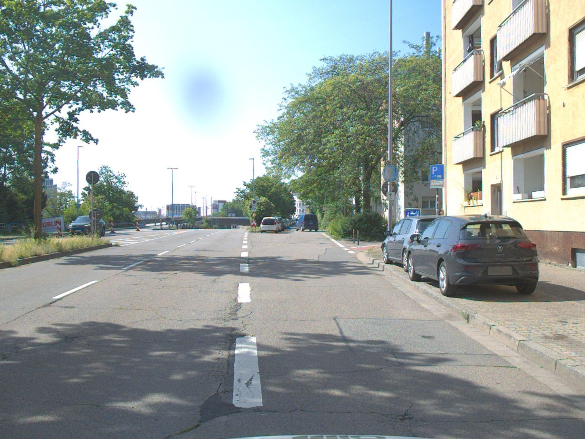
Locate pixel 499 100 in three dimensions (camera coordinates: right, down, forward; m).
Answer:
(7.32, -3.99, 20.62)

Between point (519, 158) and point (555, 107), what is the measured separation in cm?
330

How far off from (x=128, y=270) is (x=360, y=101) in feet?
87.4

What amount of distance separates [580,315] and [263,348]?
15.6ft

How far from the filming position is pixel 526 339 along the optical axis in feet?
23.4

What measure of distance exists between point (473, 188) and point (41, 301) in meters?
19.1

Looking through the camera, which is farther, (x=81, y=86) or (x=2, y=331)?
(x=81, y=86)

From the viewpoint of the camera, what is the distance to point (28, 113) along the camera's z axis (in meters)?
19.8

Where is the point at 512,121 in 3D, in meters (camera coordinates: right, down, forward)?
(6.89, -2.93, 18.31)

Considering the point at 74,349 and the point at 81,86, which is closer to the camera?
the point at 74,349

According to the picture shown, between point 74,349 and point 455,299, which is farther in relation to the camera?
point 455,299

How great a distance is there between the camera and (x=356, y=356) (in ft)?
21.7

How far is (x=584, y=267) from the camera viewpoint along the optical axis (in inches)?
569

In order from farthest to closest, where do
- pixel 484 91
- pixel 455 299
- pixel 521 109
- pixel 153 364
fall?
1. pixel 484 91
2. pixel 521 109
3. pixel 455 299
4. pixel 153 364

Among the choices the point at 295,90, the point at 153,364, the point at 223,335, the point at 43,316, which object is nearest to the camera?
the point at 153,364

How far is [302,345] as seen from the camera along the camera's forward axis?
7161 millimetres

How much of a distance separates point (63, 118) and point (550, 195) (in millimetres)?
19089

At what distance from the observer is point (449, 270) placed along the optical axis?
11.1 m

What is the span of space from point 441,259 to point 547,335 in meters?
4.06

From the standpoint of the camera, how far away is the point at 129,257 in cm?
2178

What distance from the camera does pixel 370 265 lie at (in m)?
18.8

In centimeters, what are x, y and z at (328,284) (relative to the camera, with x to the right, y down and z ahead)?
(82, 143, 1352)

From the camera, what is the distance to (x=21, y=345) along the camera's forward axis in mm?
7174
